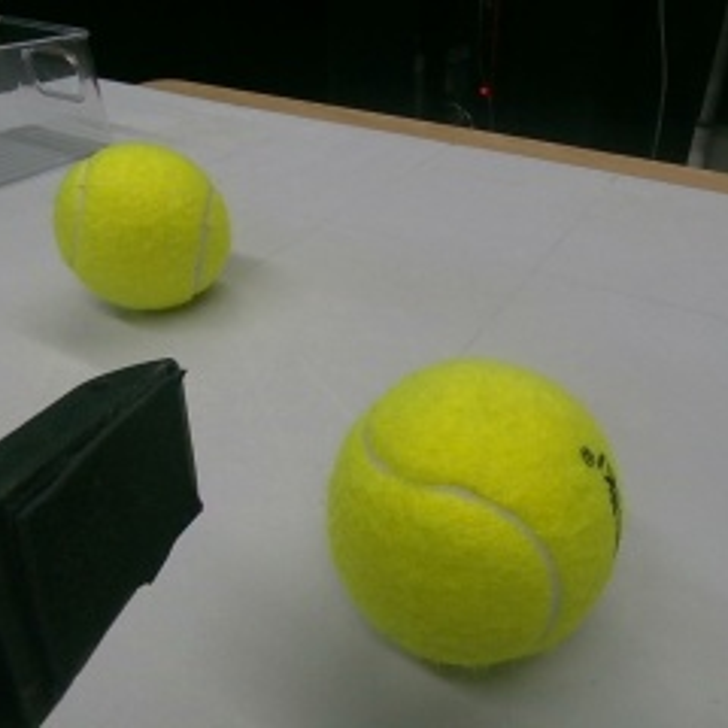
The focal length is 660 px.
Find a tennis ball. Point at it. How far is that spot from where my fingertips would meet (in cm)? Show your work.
Where the fingertips would meet: at (512, 402), depth ≈ 11.2 cm
Tennis ball: at (471, 489), depth ≈ 12.0 cm
Forward = object depth − fingertip depth = 12.0 − 11.2 = 0.8 cm
Right of the fingertips ≈ -0.7 cm
Down from the fingertips ≈ 1.6 cm
Distance = √(forward² + right² + down²) = √(0.8² + (-0.7)² + 1.6²) = 1.9 cm
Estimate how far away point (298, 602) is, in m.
0.165
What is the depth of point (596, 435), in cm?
13.7
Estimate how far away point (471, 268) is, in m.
0.313
